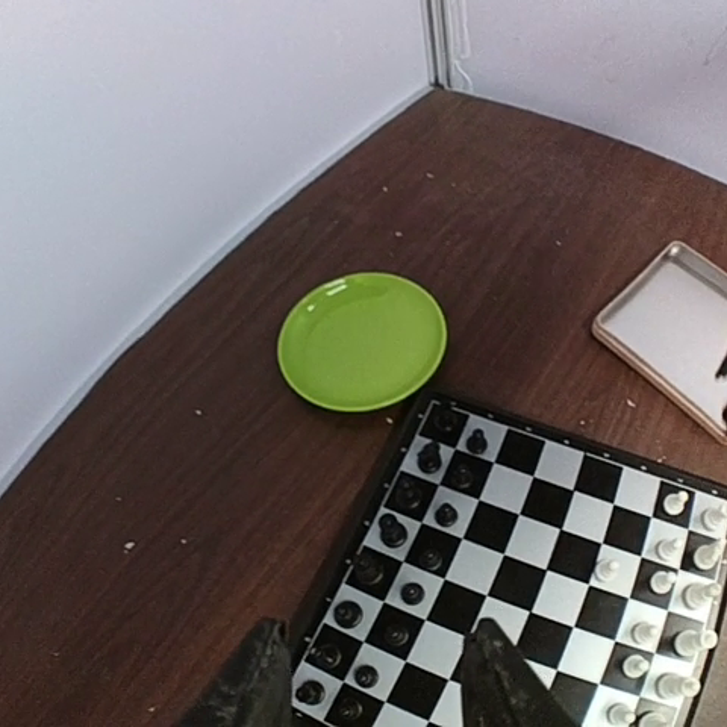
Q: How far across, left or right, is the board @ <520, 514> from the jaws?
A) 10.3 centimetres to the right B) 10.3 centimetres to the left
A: A
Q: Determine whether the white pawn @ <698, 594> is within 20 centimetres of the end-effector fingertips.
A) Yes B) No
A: B
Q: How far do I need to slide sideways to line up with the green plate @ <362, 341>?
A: 1.3 centimetres to the left.
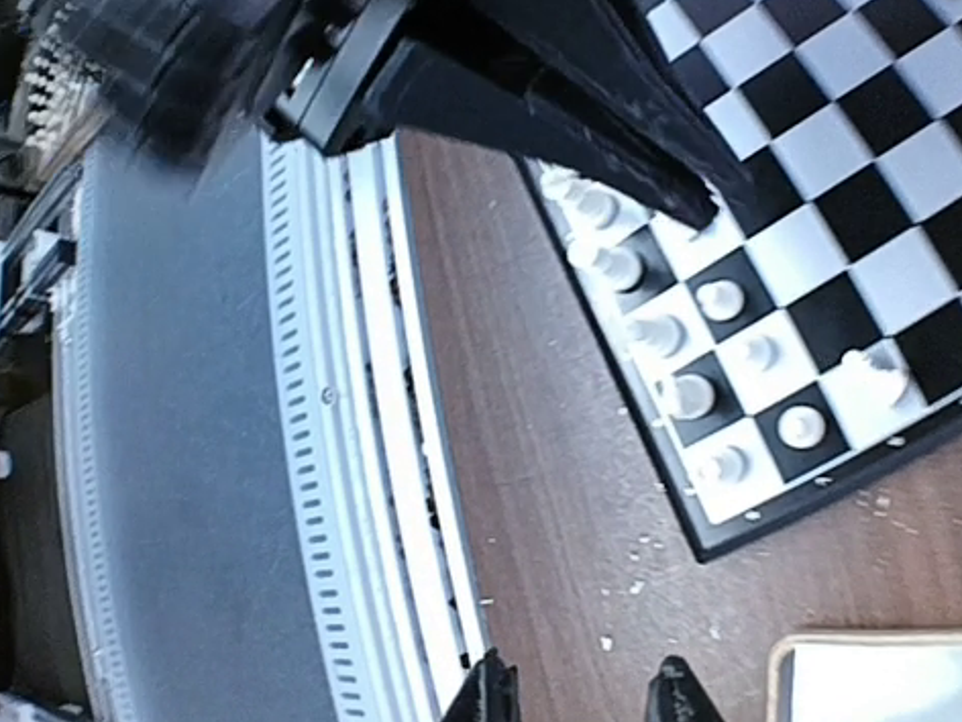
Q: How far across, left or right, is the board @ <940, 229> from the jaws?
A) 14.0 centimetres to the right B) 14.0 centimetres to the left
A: A
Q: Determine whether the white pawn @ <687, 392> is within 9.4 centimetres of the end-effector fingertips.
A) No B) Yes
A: A
